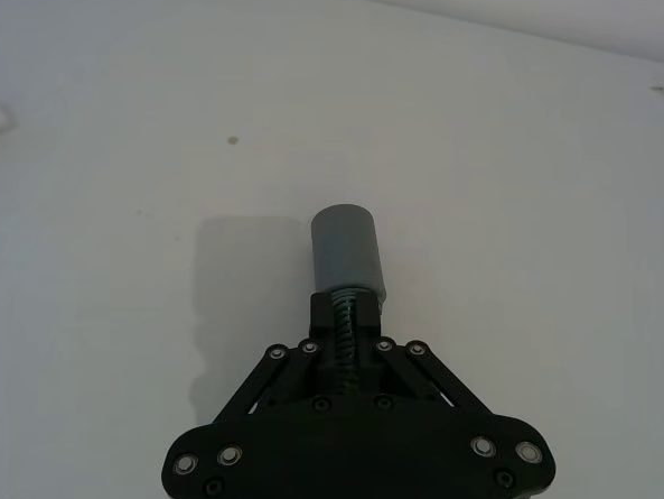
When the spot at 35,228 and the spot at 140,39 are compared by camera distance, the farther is the spot at 140,39.
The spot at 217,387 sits 19 cm from the camera.
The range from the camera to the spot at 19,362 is 19 cm.
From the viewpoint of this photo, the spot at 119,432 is 18 cm away.
